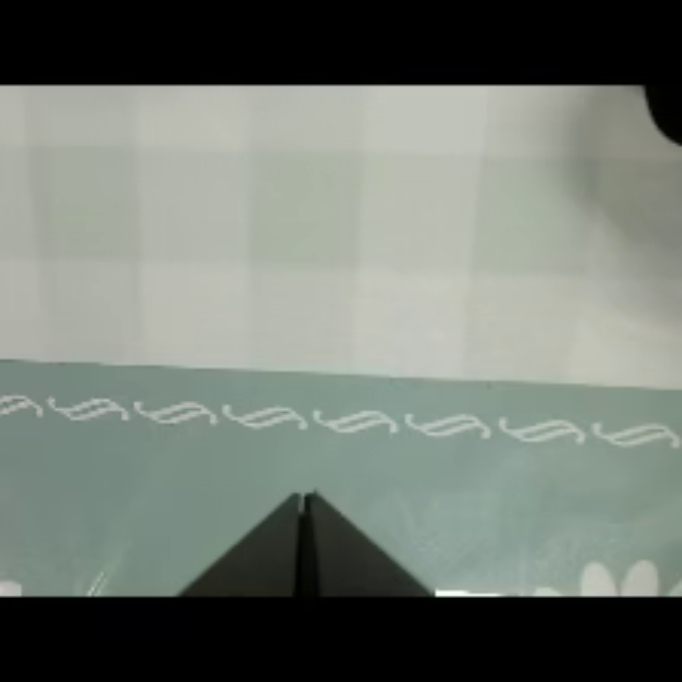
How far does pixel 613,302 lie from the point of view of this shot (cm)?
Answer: Approx. 26.6 cm
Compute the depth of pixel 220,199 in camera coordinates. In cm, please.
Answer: Approx. 26.5 cm
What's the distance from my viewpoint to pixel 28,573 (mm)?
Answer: Approx. 324 mm
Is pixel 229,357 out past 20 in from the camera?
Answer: No
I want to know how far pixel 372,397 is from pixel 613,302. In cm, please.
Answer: Approx. 9.8 cm
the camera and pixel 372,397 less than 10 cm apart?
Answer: No
